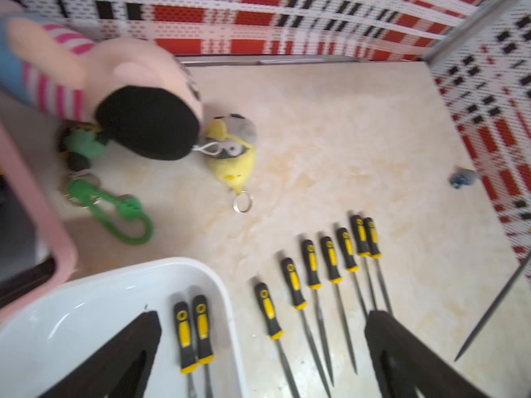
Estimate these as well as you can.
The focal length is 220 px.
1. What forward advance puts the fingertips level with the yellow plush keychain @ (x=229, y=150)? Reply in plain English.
188 millimeters more.
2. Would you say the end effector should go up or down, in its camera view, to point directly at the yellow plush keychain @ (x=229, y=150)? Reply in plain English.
Move up in the image.
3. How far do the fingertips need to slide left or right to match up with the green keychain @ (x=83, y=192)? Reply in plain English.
179 millimeters left.
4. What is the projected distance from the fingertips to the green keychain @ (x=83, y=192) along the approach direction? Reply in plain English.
Roughly 140 millimeters.
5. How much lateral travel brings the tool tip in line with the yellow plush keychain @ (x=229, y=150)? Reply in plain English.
Roughly 37 millimeters left.
